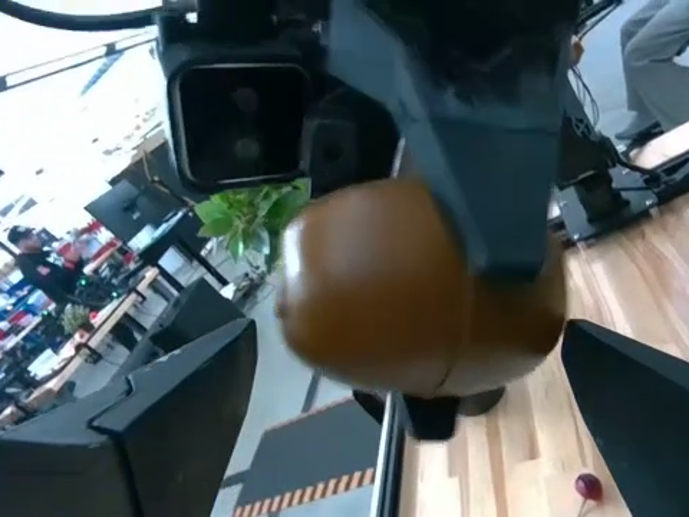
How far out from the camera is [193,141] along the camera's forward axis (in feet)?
0.511

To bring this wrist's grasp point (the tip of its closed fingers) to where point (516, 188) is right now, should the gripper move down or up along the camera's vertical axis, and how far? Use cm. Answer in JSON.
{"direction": "up", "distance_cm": 3.2}

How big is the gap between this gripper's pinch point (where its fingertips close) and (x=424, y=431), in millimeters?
21

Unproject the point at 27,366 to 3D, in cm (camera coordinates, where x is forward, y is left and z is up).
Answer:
(322.1, 210.4, -72.4)

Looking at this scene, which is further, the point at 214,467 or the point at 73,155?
the point at 73,155

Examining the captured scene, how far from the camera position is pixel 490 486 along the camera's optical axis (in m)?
0.501

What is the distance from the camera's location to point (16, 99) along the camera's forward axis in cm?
393.9

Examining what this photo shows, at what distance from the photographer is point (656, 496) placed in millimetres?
74

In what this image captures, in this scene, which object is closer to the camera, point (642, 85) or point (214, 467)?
point (214, 467)

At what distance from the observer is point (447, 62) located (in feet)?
0.332

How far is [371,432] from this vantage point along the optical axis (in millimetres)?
2018

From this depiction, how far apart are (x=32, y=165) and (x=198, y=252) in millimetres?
1473

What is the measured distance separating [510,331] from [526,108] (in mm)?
45

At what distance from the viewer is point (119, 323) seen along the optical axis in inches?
146.92

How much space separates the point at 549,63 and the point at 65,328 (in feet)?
12.985

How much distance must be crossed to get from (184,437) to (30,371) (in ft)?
12.458

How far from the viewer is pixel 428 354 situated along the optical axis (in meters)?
0.086

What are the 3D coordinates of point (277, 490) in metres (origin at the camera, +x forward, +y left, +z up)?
(2.165, 0.307, -1.076)

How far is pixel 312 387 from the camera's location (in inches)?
104.87

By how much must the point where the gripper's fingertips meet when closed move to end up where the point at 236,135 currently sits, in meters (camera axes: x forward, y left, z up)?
(0.052, 0.054, 0.061)

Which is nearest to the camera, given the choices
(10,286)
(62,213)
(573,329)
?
(573,329)

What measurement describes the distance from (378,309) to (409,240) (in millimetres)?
14

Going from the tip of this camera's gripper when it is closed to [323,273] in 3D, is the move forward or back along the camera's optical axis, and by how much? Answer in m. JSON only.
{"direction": "back", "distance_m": 0.020}

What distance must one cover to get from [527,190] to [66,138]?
15.673ft

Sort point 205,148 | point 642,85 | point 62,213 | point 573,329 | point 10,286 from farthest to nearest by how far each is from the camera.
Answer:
point 62,213 → point 10,286 → point 642,85 → point 205,148 → point 573,329

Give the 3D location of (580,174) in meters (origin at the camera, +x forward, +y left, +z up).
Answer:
(0.637, -0.336, 0.120)
